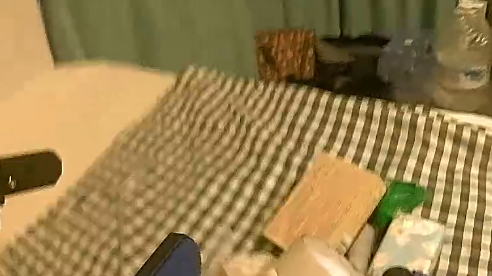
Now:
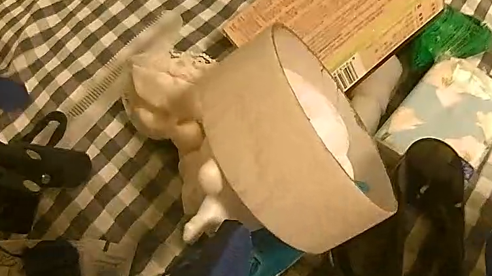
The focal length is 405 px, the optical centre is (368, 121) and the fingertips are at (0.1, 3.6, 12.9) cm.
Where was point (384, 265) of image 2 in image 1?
out of view
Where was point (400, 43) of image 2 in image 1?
[369, 215]
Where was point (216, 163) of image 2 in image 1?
out of view
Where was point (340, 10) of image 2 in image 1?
[329, 209]
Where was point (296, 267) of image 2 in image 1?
out of view
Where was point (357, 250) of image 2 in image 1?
out of view
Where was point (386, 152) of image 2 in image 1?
out of view
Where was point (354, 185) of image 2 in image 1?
out of view
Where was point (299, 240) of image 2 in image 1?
out of view
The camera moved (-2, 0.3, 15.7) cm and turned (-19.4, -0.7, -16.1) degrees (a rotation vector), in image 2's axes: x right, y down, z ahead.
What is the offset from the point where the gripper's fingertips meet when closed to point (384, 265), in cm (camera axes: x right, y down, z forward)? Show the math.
In image 1: out of view, so can't triangulate
Depth by eye ≈ 14.8 cm
Right of the camera ≈ 0.6 cm
Down from the camera ≈ 5.5 cm
From the fingertips = (right, down, depth) - fingertips = (0.6, 5.5, 14.8) - (0.1, 3.6, 12.9) = (0.5, 1.9, 1.9) cm
Between the fingers? no
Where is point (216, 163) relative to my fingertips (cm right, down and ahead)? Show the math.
In image 1: out of view, so can't triangulate
Depth by eye ≈ 10.9 cm
Right of the camera ≈ -4.3 cm
Down from the camera ≈ 1.2 cm
From the fingertips = (right, down, depth) - fingertips = (-4.3, 1.2, 10.9) - (0.1, 3.6, 12.9) = (-4.4, -2.4, -2.0) cm
Between the fingers? no
